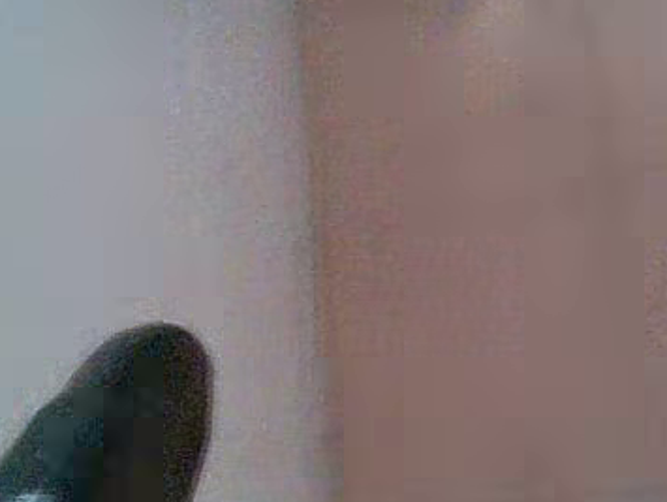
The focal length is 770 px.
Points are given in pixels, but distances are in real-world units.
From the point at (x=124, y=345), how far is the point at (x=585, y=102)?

My estimate is 76.6 cm.

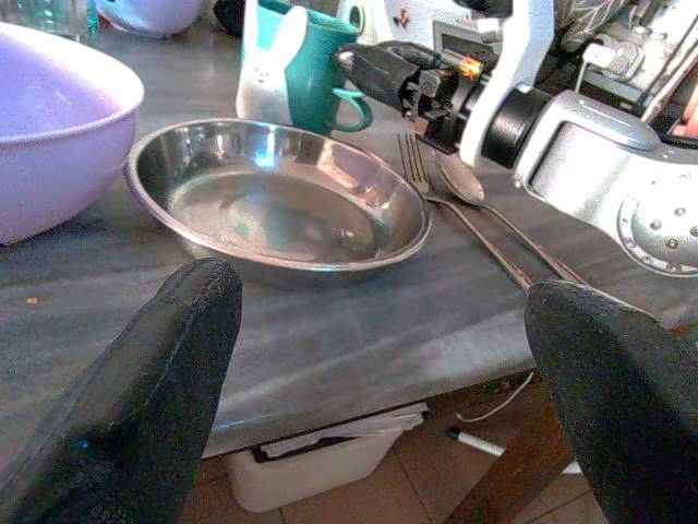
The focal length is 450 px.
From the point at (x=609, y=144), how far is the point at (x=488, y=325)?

My estimate is 10.8 cm.

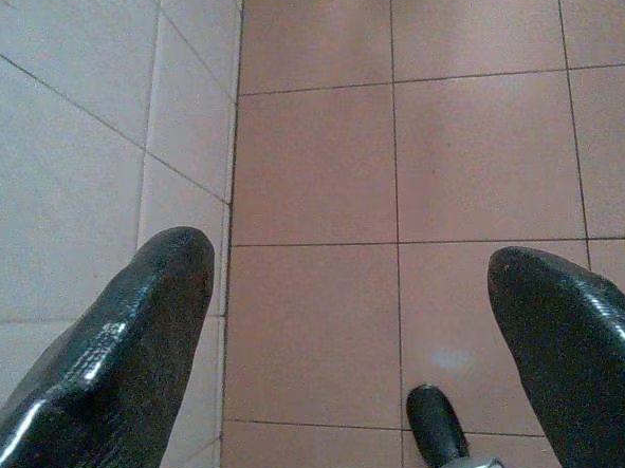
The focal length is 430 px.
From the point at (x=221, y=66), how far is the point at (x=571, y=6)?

My estimate is 63.8 cm.

